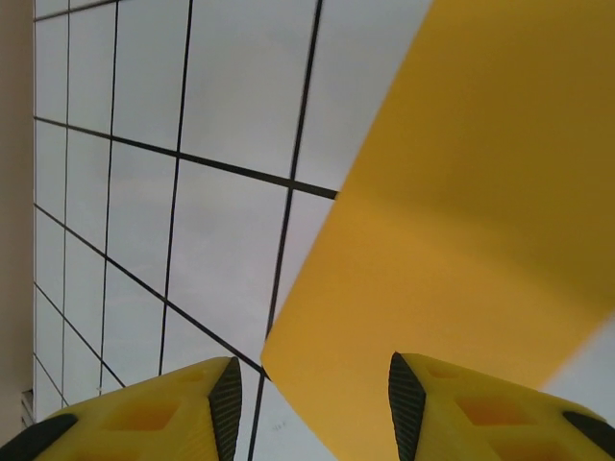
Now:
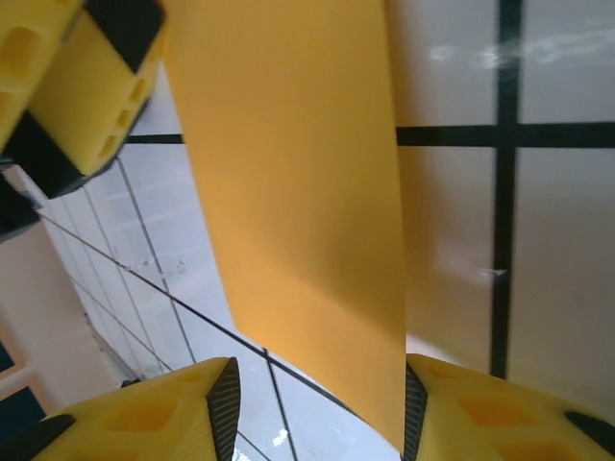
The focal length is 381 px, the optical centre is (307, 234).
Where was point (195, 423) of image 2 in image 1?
on the gripper
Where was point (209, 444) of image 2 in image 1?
on the gripper
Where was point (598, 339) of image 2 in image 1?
out of view
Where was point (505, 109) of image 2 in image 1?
out of view
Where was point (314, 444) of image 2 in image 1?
out of view
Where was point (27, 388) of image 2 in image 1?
out of view
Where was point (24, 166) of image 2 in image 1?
out of view
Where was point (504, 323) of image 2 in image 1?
out of view
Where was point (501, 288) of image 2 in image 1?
out of view
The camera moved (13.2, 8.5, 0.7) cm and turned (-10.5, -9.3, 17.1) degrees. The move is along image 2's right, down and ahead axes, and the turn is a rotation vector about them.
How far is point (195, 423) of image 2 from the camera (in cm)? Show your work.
Same point in image 1: it moves with the camera, so can't triangulate
Estimated depth ≈ 6.2 cm
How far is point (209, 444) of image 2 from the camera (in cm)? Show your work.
Same point in image 1: it moves with the camera, so can't triangulate
Estimated depth ≈ 6.9 cm
